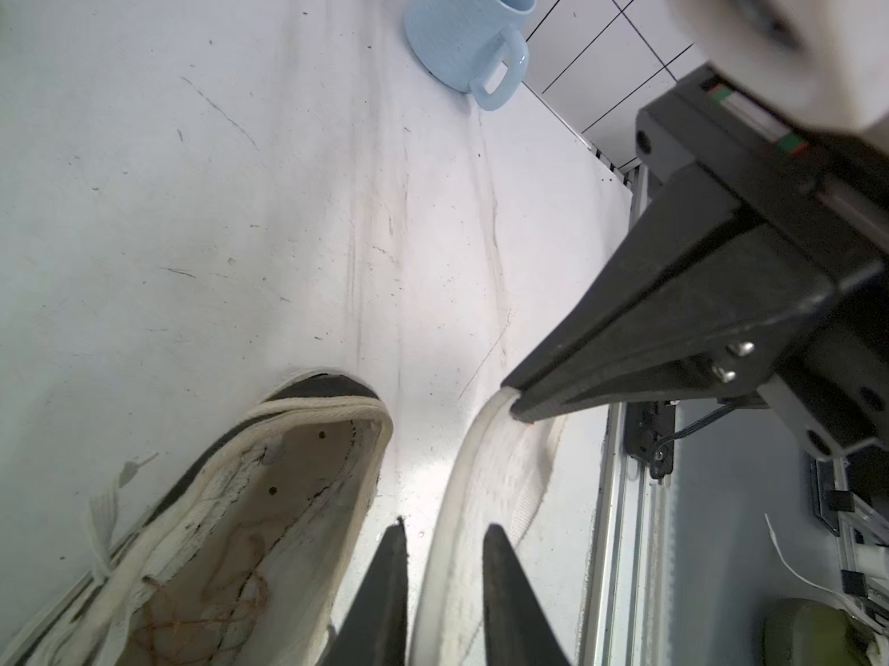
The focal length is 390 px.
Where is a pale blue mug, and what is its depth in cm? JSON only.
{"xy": [463, 17], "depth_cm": 31.7}
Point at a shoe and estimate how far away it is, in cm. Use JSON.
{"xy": [215, 586], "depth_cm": 18.7}
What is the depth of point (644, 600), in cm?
34.8
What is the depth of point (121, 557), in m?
0.128
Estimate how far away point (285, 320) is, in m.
0.248
